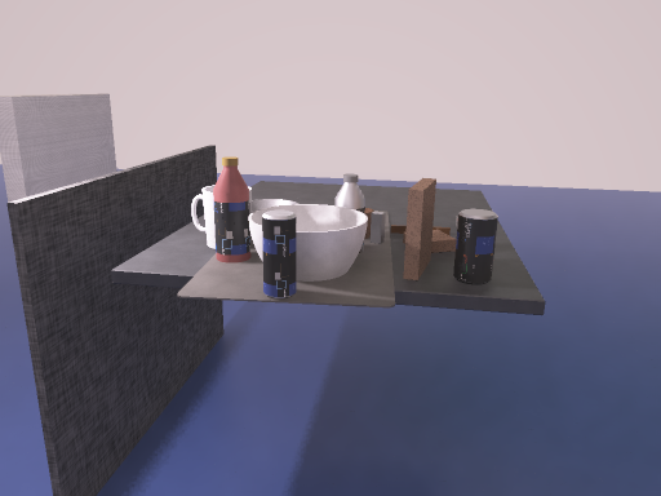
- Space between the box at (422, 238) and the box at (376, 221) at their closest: 4 inches
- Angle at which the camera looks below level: 17°
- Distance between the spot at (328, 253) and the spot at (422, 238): 7 inches
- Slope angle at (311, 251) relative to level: 76°
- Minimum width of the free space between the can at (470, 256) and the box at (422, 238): 2 inches
